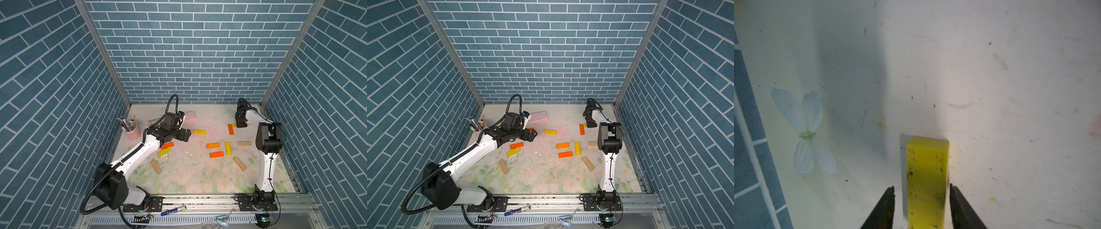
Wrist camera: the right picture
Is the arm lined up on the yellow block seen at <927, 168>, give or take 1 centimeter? no
